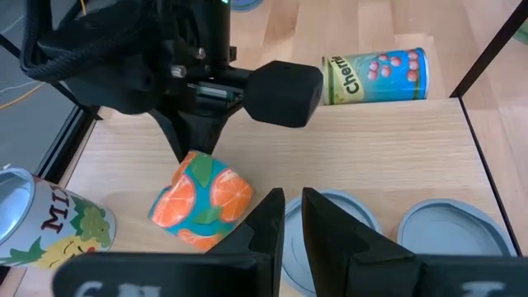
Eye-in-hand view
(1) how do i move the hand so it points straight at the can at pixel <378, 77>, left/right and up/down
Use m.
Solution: Adjust 0.098m to the right and 0.035m up.
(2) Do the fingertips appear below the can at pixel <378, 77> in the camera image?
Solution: Yes.
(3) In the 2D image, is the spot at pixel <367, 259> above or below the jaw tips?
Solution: The spot at pixel <367, 259> appears below the jaw tips in the 2D image.
